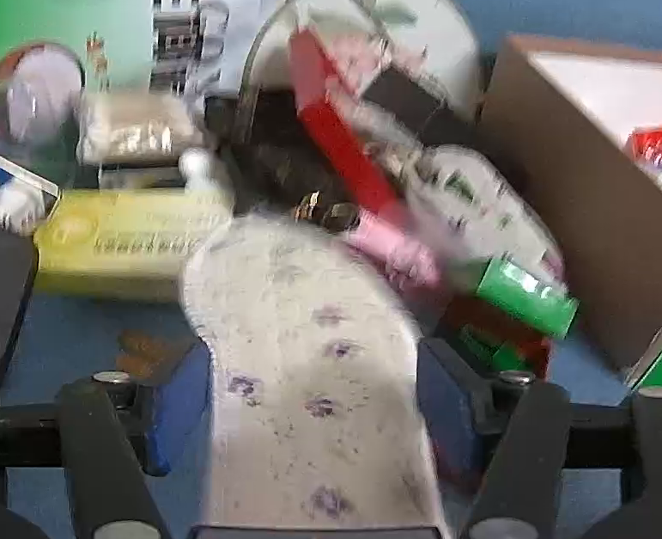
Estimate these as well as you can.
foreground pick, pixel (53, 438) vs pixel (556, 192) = pixel (53, 438)
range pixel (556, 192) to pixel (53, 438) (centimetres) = 40.2
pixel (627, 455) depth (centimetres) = 8.8
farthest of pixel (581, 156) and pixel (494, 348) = pixel (581, 156)
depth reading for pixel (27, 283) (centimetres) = 30.2
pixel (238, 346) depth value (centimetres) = 16.0
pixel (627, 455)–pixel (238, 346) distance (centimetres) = 10.0
